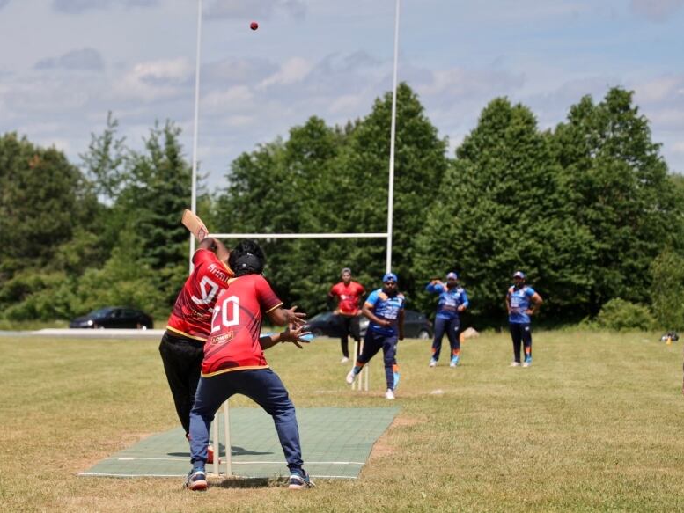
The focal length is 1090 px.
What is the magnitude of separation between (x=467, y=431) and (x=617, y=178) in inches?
1864

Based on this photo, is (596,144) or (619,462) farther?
(596,144)

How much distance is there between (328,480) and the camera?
9078mm

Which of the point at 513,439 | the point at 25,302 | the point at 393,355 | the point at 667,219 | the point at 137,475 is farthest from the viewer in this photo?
the point at 25,302

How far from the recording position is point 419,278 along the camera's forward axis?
5772cm

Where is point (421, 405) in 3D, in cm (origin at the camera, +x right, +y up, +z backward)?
(113, -212, -1560)

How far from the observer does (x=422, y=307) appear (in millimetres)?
58873

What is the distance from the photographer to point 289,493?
8.34m

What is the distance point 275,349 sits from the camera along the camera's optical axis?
32.5 meters

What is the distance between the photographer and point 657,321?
157 ft

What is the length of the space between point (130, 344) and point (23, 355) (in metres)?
7.07

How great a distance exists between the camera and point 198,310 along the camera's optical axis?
395 inches

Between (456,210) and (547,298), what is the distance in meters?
6.53

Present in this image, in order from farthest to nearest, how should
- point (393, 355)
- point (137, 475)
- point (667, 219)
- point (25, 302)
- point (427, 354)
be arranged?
point (25, 302), point (667, 219), point (427, 354), point (393, 355), point (137, 475)

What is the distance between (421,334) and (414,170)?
1702 cm

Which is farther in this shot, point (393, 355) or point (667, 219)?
point (667, 219)

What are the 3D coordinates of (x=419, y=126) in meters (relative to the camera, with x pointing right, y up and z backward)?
(4.35, 7.32, -61.50)

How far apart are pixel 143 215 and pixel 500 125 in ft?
88.8

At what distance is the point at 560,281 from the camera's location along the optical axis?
5478 cm

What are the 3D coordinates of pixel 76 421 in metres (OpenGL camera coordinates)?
(-3.44, -2.14, -14.17)

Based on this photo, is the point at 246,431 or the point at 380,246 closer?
the point at 246,431

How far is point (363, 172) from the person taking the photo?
61.8 m

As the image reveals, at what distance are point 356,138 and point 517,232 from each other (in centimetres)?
1281
